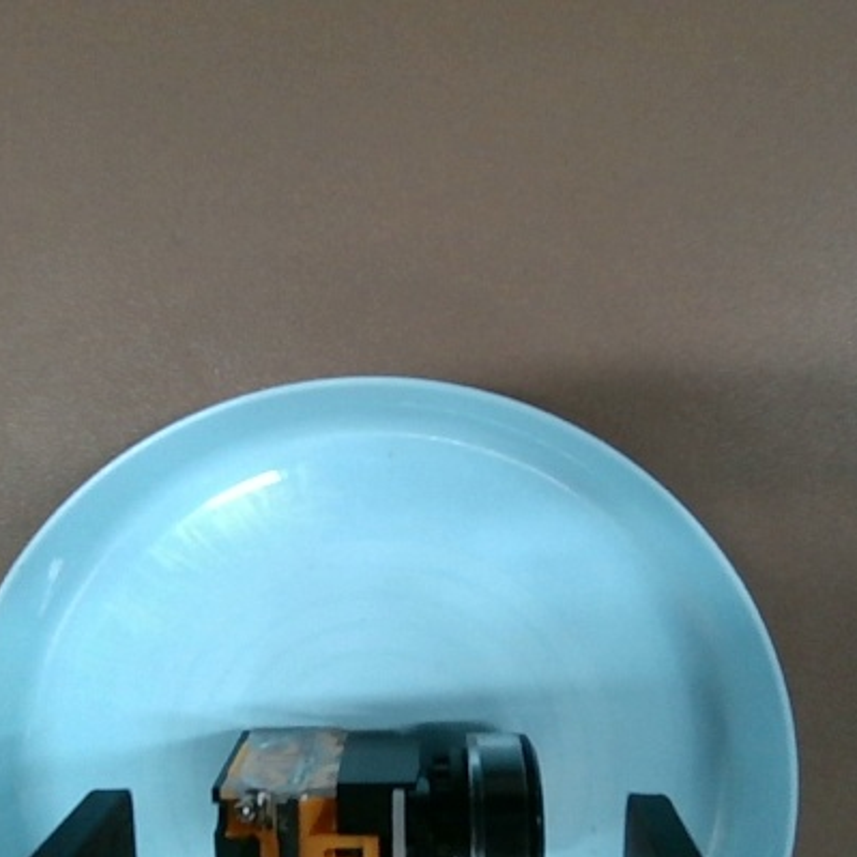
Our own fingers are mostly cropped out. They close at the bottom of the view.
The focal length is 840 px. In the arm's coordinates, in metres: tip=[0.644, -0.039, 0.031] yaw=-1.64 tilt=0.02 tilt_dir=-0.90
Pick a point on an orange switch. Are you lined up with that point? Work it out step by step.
Orange switch: at (376, 828)
Spot straight below the gripper: (380, 838)
Gap right in the picture ~ 0.000 m
Gap up in the picture ~ 0.002 m
Picture right, in the arm's axes = (cos(yaw), sin(yaw)) = (cos(-1.64), sin(-1.64)) = (-0.069, -0.998)
Picture up, in the arm's axes = (-sin(yaw), cos(yaw)) = (0.998, -0.069)
Move = gap right * picture right + gap up * picture up = 0.000 * (-0.069, -0.998) + 0.002 * (0.998, -0.069) = (0.002, 0.000) m
Goal = tip + move = (0.644, -0.039) + (0.002, 0.000) = (0.646, -0.039) m
Distance to move = sqrt(0.002**2 + 0.000**2) = 0.002 m
Lined up (within 0.02 m)? 0.002 < 0.02, so yes
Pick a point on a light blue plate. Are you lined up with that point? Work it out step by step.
Light blue plate: at (361, 518)
Spot straight below the gripper: (380, 838)
Gap right in the picture ~ -0.003 m
Gap up in the picture ~ 0.062 m
Picture right, in the arm's axes = (cos(yaw), sin(yaw)) = (cos(-1.64), sin(-1.64)) = (-0.069, -0.998)
Picture up, in the arm's axes = (-sin(yaw), cos(yaw)) = (0.998, -0.069)
Move = gap right * picture right + gap up * picture up = -0.003 * (-0.069, -0.998) + 0.062 * (0.998, -0.069) = (0.062, -0.001) m
Goal = tip + move = (0.644, -0.039) + (0.062, -0.001) = (0.706, -0.040) m
Distance to move = sqrt(0.062**2 + (-0.001)**2) = 0.062 m
Lined up (within 0.02 m)? 0.062 >= 0.02, so no
